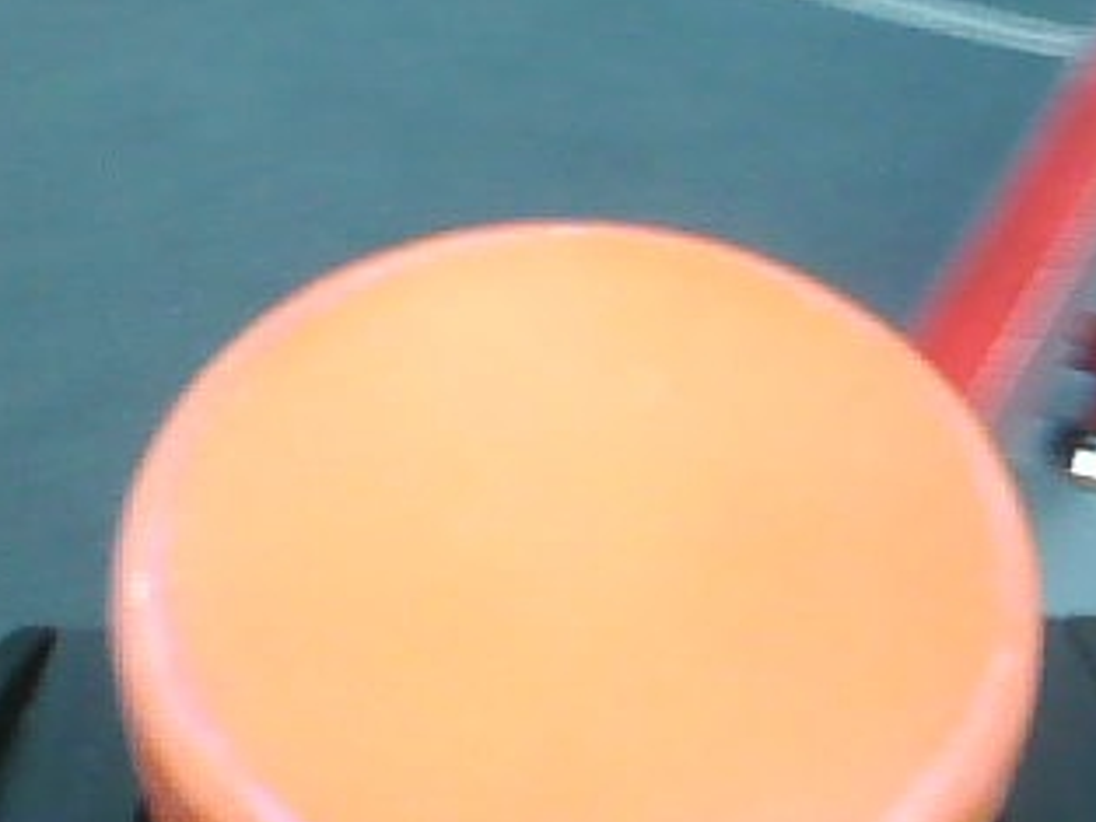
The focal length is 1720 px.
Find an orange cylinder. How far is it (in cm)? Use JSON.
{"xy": [576, 596], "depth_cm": 8.6}
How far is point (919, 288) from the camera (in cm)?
54.1
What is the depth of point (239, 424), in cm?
9.4
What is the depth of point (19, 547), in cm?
43.9
